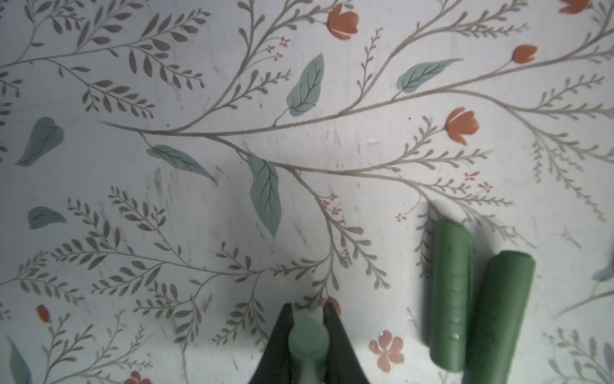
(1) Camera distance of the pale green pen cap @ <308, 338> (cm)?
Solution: Close to 7.5 cm.
